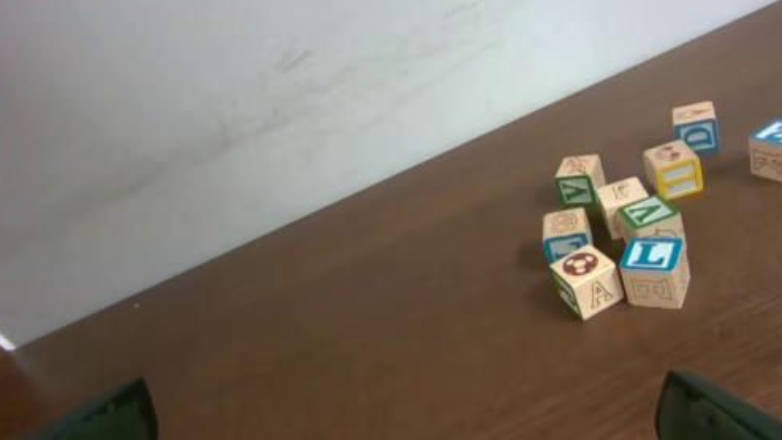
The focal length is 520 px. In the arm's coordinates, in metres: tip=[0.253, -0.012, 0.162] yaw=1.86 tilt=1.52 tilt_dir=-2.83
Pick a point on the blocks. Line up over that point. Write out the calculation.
Blocks: pixel (622, 193)
Spot straight below the gripper: below the picture
Gap right in the picture: about 0.105 m
Gap up in the picture: about 0.260 m
Picture right, in the arm's axes = (cos(yaw), sin(yaw)) = (cos(1.86), sin(1.86)) = (-0.285, 0.958)
Picture up, in the arm's axes = (-sin(yaw), cos(yaw)) = (-0.958, -0.285)
Move = gap right * picture right + gap up * picture up = 0.105 * (-0.285, 0.958) + 0.260 * (-0.958, -0.285) = (-0.279, 0.026) m
New position = tip + move = (0.253, -0.012) + (-0.279, 0.026) = (-0.026, 0.014) m
Length of the move = sqrt((-0.279)^2 + 0.026^2) = 0.280 m
Lined up to begin with (within 0.02 m)? 0.280 >= 0.02, so no
